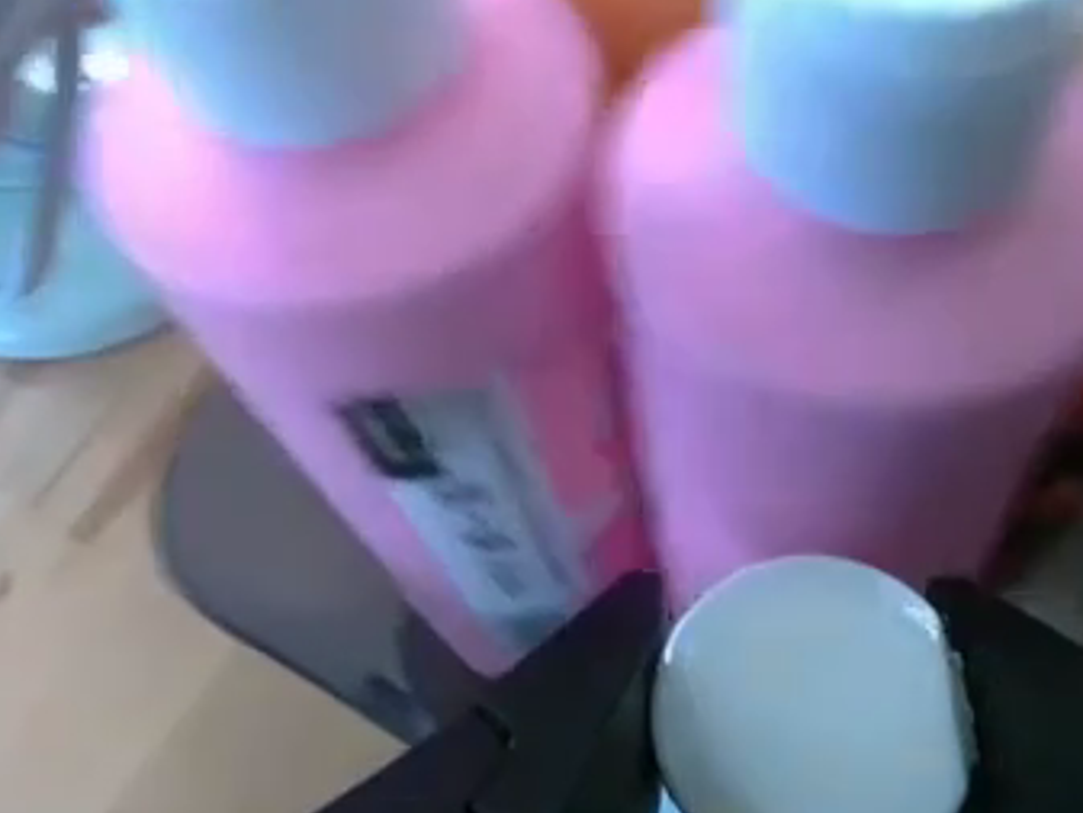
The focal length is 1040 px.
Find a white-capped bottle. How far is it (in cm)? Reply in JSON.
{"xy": [805, 734], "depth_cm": 8.1}
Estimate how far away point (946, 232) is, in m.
0.084
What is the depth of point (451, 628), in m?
0.173
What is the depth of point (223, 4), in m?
0.075
